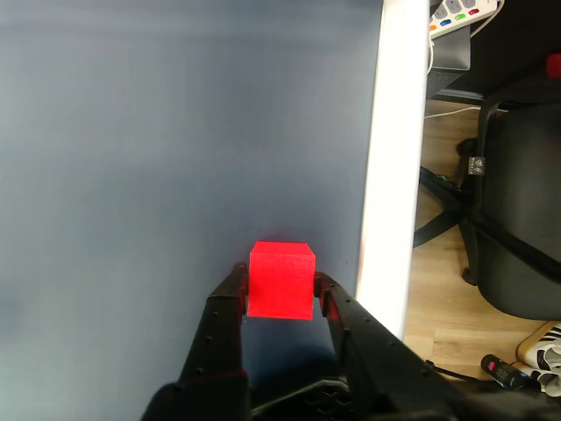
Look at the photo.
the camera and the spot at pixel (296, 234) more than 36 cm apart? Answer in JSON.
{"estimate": false}

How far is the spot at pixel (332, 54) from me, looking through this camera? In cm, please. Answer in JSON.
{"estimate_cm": 18.1}

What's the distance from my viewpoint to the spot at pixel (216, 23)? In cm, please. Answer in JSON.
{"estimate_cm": 18.1}

